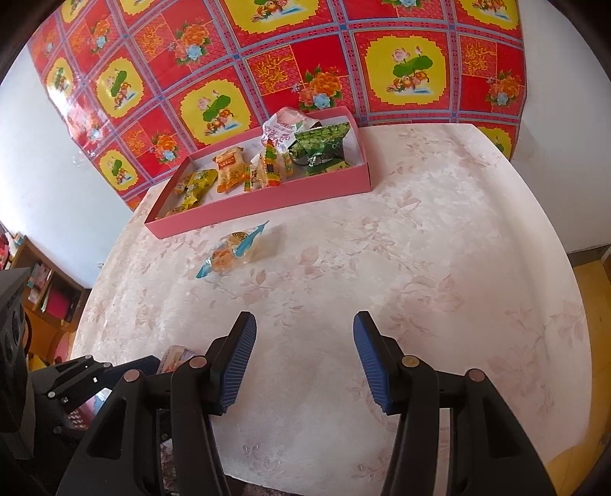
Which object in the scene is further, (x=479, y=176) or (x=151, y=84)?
(x=151, y=84)

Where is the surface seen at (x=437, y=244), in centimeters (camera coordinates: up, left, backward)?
(0.9, -10.1, -16.0)

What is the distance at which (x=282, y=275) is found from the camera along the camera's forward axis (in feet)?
0.61

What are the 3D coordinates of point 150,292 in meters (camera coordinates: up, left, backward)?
(-0.040, 0.176, -0.220)

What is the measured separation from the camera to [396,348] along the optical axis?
86 millimetres

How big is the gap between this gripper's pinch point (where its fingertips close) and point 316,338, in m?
0.03

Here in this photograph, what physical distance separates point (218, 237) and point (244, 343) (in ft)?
0.53

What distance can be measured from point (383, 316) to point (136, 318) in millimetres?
248

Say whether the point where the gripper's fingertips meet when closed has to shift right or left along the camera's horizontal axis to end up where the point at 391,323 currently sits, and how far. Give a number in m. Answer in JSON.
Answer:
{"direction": "right", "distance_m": 0.053}

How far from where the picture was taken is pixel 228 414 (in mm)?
128

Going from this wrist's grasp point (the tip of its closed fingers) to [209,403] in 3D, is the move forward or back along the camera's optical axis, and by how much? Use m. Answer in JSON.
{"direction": "back", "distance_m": 0.069}

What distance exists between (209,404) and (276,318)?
0.10 m

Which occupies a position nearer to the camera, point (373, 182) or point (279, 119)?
point (373, 182)

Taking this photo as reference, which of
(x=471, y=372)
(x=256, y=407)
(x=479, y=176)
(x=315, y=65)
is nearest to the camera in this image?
(x=471, y=372)

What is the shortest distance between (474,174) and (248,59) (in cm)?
31.3

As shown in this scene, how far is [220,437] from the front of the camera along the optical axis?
0.388 ft

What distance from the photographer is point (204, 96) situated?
0.27 metres

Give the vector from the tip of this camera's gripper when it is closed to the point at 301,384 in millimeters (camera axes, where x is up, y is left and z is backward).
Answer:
(-44, 4, -2)

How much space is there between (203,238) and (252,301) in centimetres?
11.3

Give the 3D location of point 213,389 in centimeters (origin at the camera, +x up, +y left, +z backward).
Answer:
(-4.6, 3.2, -6.6)

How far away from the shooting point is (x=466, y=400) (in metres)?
0.05

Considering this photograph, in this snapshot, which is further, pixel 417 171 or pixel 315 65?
pixel 315 65

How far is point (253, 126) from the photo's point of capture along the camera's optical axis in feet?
1.04

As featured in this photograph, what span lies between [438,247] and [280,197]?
0.15m

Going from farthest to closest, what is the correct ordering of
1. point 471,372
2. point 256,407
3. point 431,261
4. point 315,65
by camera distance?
point 315,65, point 431,261, point 256,407, point 471,372

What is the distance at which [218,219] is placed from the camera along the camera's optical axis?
0.24 meters

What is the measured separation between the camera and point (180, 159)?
1.211 feet
